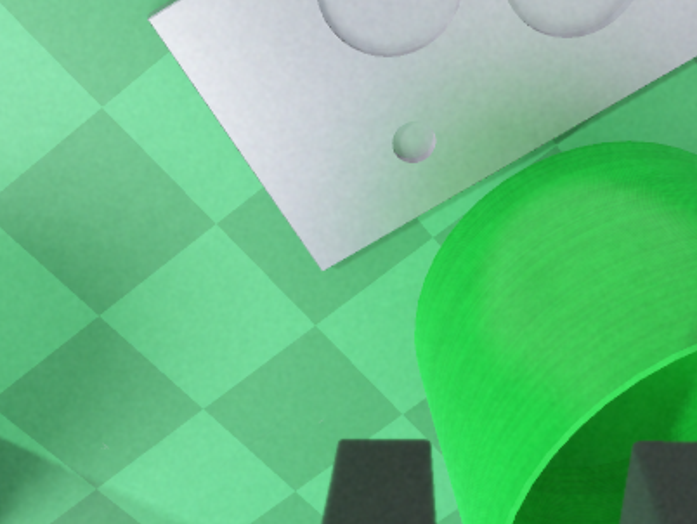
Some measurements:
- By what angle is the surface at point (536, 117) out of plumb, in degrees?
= 90
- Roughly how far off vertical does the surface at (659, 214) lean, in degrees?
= 1
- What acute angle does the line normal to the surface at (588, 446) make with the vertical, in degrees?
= 0
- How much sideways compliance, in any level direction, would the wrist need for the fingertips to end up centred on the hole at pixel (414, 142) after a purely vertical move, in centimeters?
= 4.2
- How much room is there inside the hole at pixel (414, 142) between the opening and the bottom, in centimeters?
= 0.4
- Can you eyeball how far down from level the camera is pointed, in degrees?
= 62
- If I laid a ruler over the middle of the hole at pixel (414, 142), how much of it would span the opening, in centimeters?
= 1.4
